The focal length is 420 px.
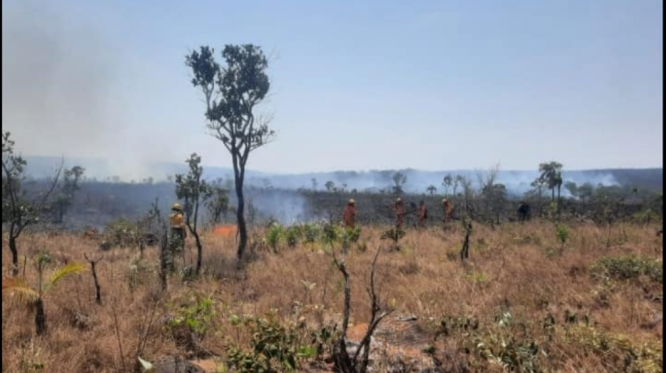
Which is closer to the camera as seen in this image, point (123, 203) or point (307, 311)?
point (307, 311)

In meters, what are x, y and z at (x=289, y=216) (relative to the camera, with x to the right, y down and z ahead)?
(-3.98, 2.71, 38.40)

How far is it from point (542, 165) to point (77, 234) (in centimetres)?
3458

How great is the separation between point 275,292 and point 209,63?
7268 mm

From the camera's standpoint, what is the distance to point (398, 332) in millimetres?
4554

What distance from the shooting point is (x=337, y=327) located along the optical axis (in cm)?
458

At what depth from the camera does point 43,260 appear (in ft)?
24.2

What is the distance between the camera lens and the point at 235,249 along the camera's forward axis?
36.6 ft

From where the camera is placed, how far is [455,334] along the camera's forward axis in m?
4.26

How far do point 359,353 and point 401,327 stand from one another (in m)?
0.90

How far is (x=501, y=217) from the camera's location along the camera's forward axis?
21.7 meters

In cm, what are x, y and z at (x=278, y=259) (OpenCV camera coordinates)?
(-117, 159, 905)

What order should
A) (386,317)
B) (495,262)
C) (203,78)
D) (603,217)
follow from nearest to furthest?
(386,317)
(495,262)
(203,78)
(603,217)

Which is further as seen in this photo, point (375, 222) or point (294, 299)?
point (375, 222)

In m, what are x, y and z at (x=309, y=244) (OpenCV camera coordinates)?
(-0.61, 1.49, 10.77)

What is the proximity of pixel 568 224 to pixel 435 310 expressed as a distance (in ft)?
34.7

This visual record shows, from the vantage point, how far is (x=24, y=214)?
8245 millimetres

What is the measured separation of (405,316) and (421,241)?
262 inches

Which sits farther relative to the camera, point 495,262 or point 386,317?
point 495,262

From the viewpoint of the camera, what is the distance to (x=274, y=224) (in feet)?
41.8

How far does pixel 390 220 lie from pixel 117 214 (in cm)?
3354

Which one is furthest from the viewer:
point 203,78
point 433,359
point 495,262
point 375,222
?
point 375,222

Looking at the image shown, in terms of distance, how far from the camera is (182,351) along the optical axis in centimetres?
424
